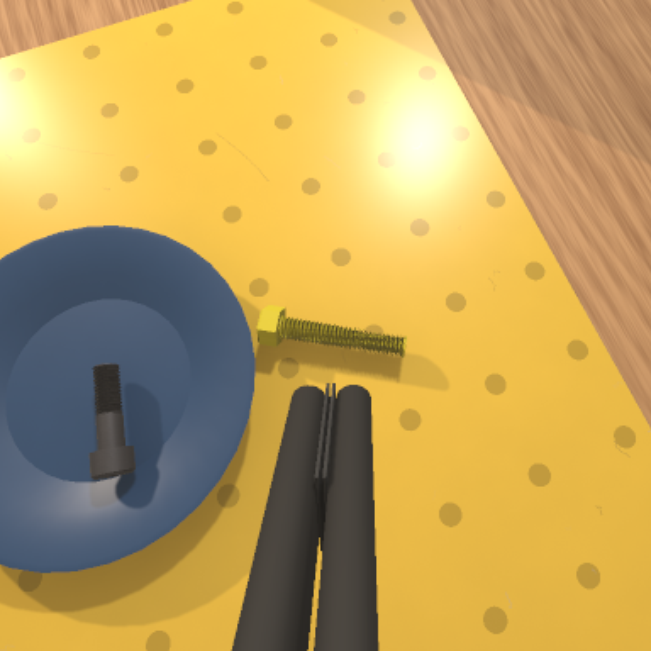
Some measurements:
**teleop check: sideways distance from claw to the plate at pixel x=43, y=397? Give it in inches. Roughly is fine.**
Best guess: 6 inches left.

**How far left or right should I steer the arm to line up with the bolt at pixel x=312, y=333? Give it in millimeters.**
Approximately 16 millimeters left.

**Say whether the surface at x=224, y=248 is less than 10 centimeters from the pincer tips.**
No

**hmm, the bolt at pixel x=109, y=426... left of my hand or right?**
Should be left.

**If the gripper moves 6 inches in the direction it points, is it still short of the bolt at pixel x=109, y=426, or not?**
No

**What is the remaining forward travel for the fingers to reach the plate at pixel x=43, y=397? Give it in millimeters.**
Around 84 millimeters forward.

